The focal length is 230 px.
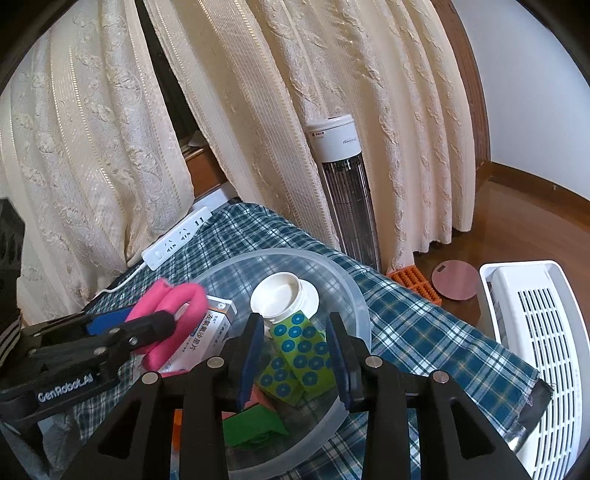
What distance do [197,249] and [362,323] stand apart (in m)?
0.359

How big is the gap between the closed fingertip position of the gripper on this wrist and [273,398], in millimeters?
69

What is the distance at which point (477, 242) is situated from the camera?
1.038 meters

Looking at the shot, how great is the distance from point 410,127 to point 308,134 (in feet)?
1.710

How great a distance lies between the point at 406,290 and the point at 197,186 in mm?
532

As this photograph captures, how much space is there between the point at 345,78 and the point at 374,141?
9.16 inches

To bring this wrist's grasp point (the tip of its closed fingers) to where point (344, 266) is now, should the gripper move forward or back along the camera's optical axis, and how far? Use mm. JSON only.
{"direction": "forward", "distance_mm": 101}

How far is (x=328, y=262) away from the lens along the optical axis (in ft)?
0.645

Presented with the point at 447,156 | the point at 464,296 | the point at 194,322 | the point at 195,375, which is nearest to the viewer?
the point at 195,375

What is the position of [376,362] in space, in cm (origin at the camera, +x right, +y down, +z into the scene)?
(3.0, 3.9, 7.6)

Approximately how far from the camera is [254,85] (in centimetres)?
35.4

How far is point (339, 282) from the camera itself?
17.8 cm

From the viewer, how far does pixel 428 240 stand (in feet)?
3.416

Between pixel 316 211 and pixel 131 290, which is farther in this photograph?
pixel 316 211

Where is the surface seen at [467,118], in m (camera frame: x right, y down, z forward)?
(0.841, -0.692, 0.712)

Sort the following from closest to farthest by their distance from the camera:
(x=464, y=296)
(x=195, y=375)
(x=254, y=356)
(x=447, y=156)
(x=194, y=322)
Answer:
(x=195, y=375) < (x=254, y=356) < (x=194, y=322) < (x=447, y=156) < (x=464, y=296)

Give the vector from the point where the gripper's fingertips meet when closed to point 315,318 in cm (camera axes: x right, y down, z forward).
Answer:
(1.5, 1.4, 6.4)

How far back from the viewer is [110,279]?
462 mm

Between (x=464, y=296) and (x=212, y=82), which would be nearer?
(x=212, y=82)

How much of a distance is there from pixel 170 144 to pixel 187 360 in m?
0.409

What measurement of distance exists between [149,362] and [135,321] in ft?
0.128

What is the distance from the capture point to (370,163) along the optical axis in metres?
0.708

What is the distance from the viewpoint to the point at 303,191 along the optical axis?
50.4 centimetres

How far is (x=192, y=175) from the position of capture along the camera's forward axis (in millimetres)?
504

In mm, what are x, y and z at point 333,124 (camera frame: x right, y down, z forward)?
(82, -300, 437)

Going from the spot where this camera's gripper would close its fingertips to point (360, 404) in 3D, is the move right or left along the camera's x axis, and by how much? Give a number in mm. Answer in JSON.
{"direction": "right", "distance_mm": 20}

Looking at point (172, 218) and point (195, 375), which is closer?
point (195, 375)
